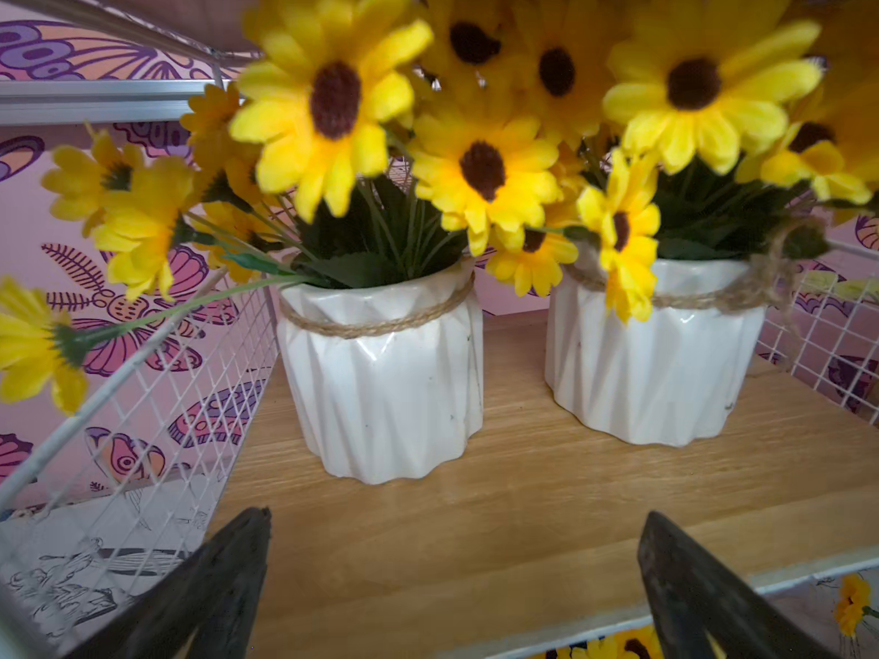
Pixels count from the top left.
<question>To aim straight at the sunflower pot at (388, 392), how far up or down in the tool frame should the gripper travel (centimeters)? Reply in plain English.</question>
<answer>The sunflower pot at (388, 392) is 0.3cm up.</answer>
<question>The sunflower pot at (388, 392) — left of the gripper or not?</question>
<answer>yep</answer>
<question>How far does the TCP still need to travel forward to reach the level of the sunflower pot at (388, 392) (centimeters)? Reply in plain English.</question>
<answer>Approx. 5.0cm.</answer>
